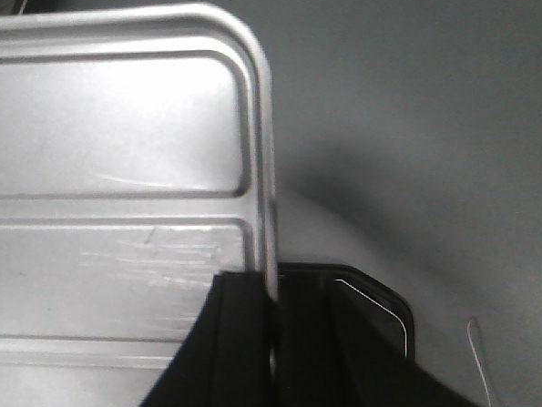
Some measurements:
<question>Answer this for the image: the spot at (513,337) closer to the camera than the spot at (85,363)?
A: No
B: Yes</question>
<answer>A</answer>
<question>In the actual world, the tray seen at (113,143) is how far from the spot at (494,17)?
A: 24 cm
B: 103 cm
C: 50 cm
D: 213 cm</question>
<answer>B</answer>
<question>Less than 20 cm between the lens and the spot at (192,219)?
A: No
B: Yes</question>
<answer>B</answer>
<question>Of the spot at (146,13) and the spot at (494,17), which lies nearer to the camera?
A: the spot at (146,13)
B: the spot at (494,17)</question>
<answer>A</answer>
<question>Depth estimate for the tray seen at (113,143), please.
A: 12 cm
B: 55 cm
C: 116 cm
D: 26 cm</question>
<answer>A</answer>
<question>Guess how far the spot at (218,218) is from the lens.
A: 12 cm
B: 6 cm
C: 3 cm</question>
<answer>A</answer>
<question>Has the spot at (56,385) got more than 20 cm of space between it and the camera?
A: No
B: Yes</question>
<answer>A</answer>
